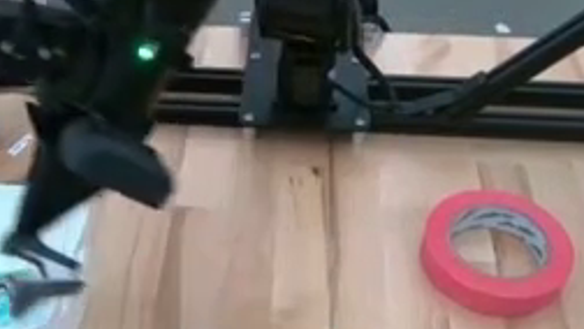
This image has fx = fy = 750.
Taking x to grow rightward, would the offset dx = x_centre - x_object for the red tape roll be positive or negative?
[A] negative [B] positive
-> [A]
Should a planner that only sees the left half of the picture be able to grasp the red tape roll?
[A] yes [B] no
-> [B]
